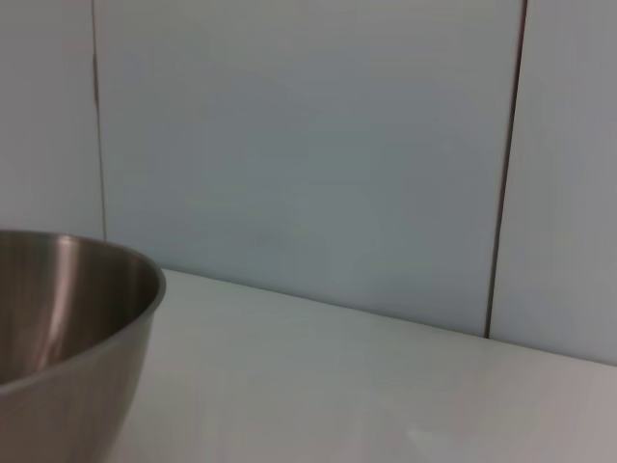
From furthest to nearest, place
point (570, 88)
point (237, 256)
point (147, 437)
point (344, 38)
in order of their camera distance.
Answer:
point (237, 256) > point (344, 38) > point (570, 88) > point (147, 437)

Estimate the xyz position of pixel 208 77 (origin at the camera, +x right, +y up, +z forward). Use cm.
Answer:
(-9.5, 13.9, 52.3)

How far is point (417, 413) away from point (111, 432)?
188mm

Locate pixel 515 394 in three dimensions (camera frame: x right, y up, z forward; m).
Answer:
(0.129, -0.104, 0.379)

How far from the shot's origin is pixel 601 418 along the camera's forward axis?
356 millimetres

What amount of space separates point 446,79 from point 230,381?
0.864 feet

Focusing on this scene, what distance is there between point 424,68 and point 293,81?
0.112 m

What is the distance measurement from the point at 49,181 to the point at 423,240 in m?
0.422

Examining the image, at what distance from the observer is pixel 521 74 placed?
0.409 meters

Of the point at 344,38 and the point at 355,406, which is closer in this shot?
the point at 355,406

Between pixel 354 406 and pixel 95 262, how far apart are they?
171 mm

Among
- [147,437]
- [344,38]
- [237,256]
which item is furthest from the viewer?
[237,256]

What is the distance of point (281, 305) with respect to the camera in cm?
51.5

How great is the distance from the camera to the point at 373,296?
0.505 metres

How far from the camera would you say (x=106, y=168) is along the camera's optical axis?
0.605 meters

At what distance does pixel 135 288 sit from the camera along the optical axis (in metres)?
0.284

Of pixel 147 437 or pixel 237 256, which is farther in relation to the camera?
pixel 237 256

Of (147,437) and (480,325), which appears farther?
(480,325)

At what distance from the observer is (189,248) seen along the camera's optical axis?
581 millimetres

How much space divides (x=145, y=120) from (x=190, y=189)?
3.17 inches

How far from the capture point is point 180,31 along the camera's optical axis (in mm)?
525

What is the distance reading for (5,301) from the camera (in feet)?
1.043

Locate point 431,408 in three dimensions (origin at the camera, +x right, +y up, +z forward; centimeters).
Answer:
(7.1, -10.6, 35.6)
